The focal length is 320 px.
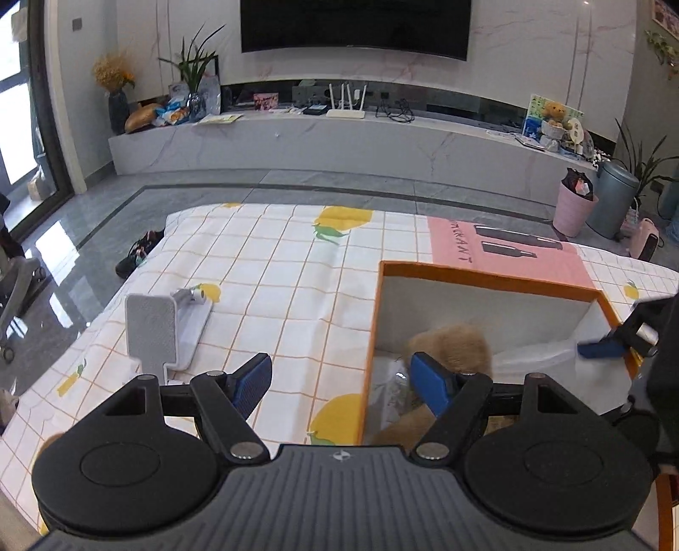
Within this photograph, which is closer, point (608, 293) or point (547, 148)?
point (608, 293)

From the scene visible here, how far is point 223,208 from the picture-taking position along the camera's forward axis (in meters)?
0.504

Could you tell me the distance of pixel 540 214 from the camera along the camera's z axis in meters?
1.378

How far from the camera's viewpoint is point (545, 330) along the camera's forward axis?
25.3 centimetres

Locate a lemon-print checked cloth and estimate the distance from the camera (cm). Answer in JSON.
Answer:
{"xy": [276, 275], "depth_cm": 38.2}

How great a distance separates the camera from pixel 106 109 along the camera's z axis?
60.04 inches

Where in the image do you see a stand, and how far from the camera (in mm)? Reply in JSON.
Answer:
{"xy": [165, 330], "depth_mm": 254}

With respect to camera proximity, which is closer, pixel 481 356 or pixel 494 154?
pixel 481 356

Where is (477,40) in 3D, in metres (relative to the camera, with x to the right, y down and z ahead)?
(0.701, -1.251, 1.161)

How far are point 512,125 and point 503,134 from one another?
15.8 cm

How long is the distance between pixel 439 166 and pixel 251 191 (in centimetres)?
93.4

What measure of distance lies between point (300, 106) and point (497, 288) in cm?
167.1

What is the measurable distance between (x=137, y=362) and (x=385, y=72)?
1696 mm

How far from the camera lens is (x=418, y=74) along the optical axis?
53.98 inches

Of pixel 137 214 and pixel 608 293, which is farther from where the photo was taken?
pixel 137 214

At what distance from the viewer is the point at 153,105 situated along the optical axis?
1.475 m

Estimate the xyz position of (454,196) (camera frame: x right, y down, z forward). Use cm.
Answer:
(55.1, -41.9, 143.5)

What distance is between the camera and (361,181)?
1.506m

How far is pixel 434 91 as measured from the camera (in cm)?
142.4
